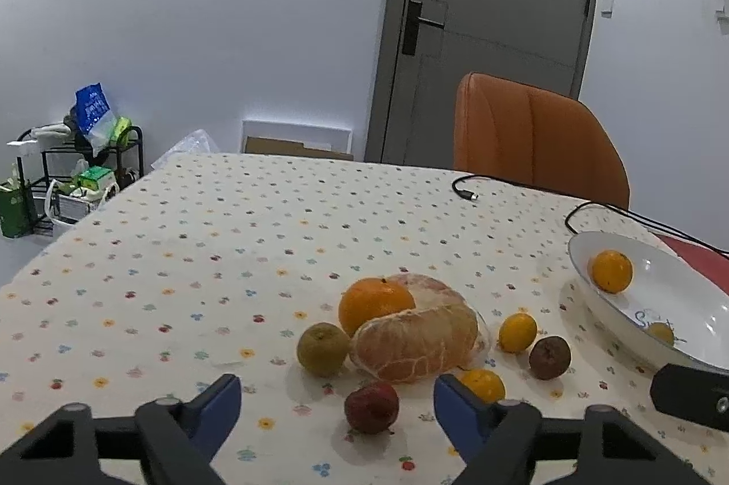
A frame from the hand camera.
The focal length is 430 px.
Is the width of the brownish-green fruit at (322, 350) greater than 2 inches?
Answer:
No.
Hey, can you tell me if the dark red fruit at (372, 406) is wider than 2 inches?
Answer:
No.
